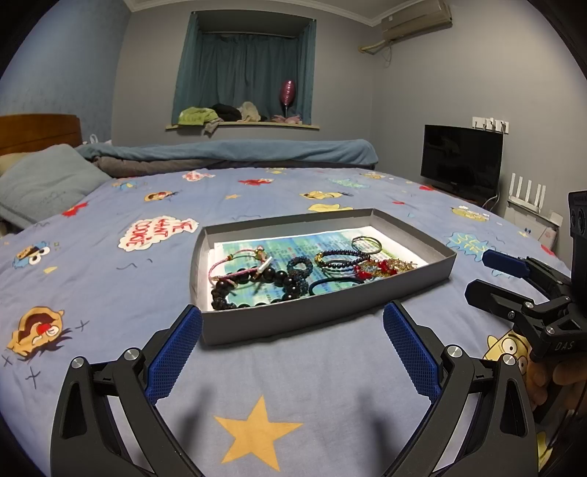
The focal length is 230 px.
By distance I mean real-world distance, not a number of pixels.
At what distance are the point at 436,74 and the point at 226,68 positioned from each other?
2.38m

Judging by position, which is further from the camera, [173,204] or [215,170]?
[215,170]

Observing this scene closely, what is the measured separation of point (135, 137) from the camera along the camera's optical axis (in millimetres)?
1688

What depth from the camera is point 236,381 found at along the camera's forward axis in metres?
0.13

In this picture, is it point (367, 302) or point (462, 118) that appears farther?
point (462, 118)

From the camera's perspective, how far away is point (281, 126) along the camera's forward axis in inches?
84.50

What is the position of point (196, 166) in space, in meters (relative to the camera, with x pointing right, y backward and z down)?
(-0.497, -1.030, -0.387)

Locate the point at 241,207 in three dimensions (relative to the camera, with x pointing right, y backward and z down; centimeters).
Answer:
(-11.7, -49.6, -7.9)

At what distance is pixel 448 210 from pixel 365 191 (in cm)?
27.6

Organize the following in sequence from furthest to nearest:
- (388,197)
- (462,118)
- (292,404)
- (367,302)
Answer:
(462,118)
(388,197)
(367,302)
(292,404)

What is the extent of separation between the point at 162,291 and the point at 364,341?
211mm

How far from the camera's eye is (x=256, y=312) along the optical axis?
15.6cm

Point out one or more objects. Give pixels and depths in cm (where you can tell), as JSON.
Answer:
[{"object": "dark hair tie", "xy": [329, 284]}, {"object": "printed paper sheet", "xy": [292, 251], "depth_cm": 31.0}, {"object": "thin green bangle", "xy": [365, 243]}, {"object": "pink cord bracelet", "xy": [235, 266]}, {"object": "dark blue bead strand", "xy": [337, 254]}, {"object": "dark round-bead bracelet", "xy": [257, 281]}]

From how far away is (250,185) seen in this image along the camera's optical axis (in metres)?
0.73

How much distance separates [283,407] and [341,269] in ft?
0.59

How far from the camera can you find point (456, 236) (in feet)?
1.18

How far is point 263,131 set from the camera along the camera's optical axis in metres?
2.12

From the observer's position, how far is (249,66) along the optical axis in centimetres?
219.8
